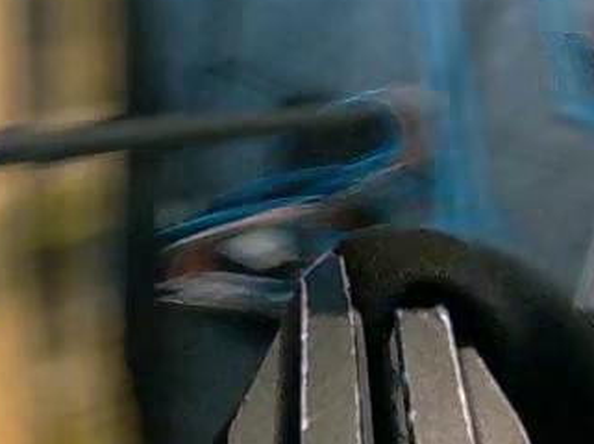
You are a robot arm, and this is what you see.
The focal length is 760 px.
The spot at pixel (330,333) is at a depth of eight centimetres.
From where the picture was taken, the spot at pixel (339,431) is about seven centimetres away.
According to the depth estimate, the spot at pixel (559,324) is ten centimetres from the camera.
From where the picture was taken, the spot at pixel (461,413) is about seven centimetres away.
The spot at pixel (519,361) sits ten centimetres from the camera.
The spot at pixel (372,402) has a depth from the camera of eight centimetres.
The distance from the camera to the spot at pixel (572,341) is ten centimetres.
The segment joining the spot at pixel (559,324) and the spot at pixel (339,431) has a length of four centimetres.
